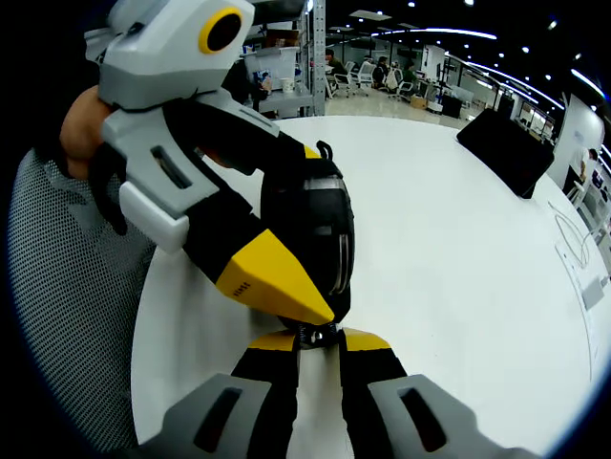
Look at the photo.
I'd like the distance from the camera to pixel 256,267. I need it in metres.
~0.072 metres
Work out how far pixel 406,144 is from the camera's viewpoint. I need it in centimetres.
~31.0 centimetres
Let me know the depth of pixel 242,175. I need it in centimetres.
~25.0 centimetres
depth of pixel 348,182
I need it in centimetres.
~23.0 centimetres
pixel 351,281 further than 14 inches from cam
no
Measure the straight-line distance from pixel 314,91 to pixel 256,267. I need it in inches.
~36.4 inches
